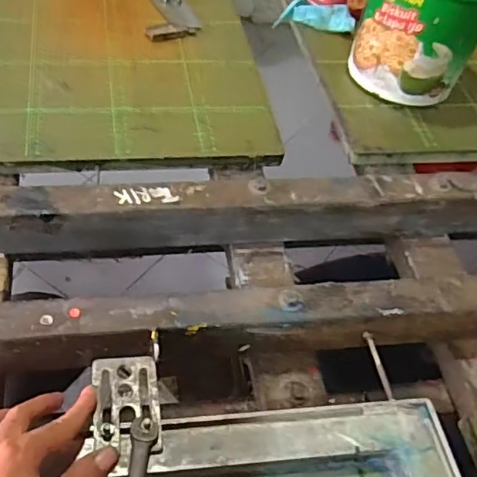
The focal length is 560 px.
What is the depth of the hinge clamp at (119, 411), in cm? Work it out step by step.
Opposite edges: (116, 357), (125, 472)
Actual size ≈ 9.0 cm
Apparent size = sqrt((125 - 116)^2 + (472 - 357)^2) = 115 px
Distance = focal length * actual size / apparent size = 560 * 9.0 / 115 = 43.8 cm
